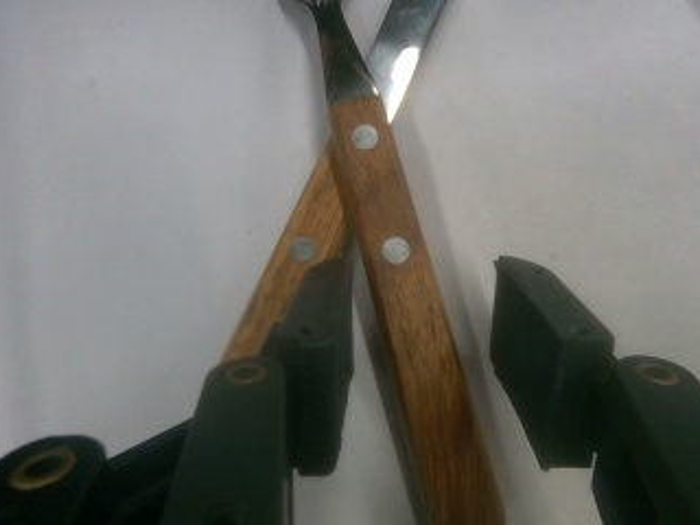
[request] Checking: how far is point (421, 322) from point (467, 162)? Give it in metres.
[reply] 0.050
[request] For point (421, 322) and point (467, 162), whose distance to the camera is larger?
[reply] point (467, 162)
[request] Checking: how far is point (696, 36) from my camera right now? Give it in metres.
[reply] 0.132
[request] Of point (106, 432) and point (657, 405), which lies nearer to the camera?
[reply] point (657, 405)
[request] At what distance from the camera does point (27, 219) appear? Give it in metres.
[reply] 0.131
[request] how far is it point (106, 432) to point (27, 219)
Give it in metres.
[reply] 0.061
